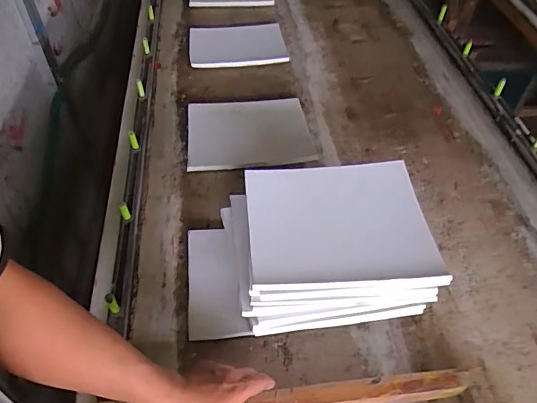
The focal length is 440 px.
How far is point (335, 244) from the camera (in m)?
0.65
